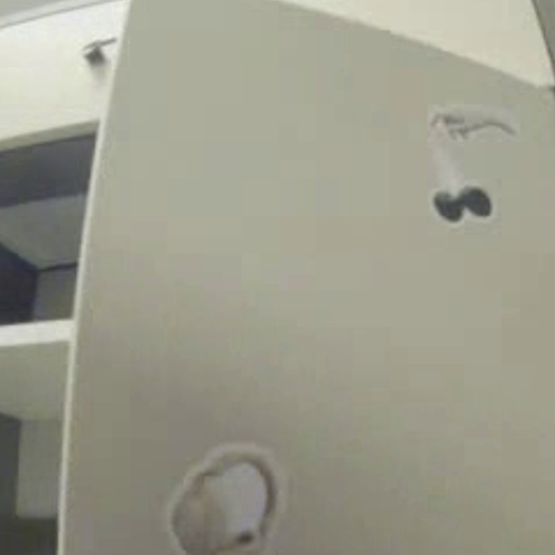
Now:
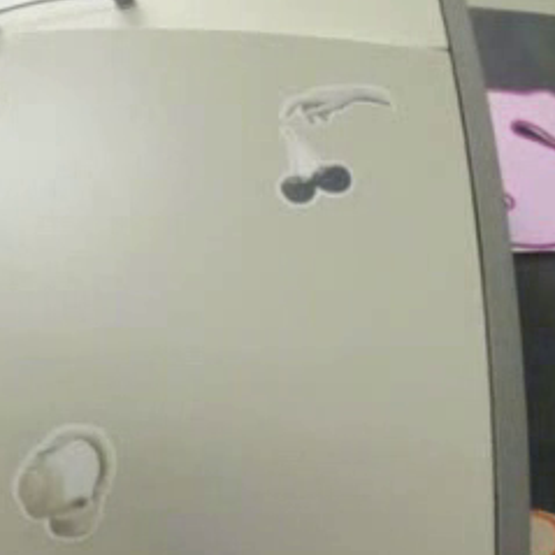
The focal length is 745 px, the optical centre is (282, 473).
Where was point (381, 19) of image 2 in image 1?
[487, 47]
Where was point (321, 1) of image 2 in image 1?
[429, 36]
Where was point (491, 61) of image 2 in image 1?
out of view
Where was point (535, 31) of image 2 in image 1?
out of view
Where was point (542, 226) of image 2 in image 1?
out of view
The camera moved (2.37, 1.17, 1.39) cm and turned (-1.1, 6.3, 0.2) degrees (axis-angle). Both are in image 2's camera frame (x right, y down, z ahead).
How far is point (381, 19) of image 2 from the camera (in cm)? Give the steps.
Match in image 1: (487, 47)
Lens distortion: too large to triangulate
Estimated depth ≈ 36.0 cm
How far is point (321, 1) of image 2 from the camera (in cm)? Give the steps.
Match in image 1: (429, 36)
Lens distortion: too large to triangulate
Estimated depth ≈ 36.7 cm
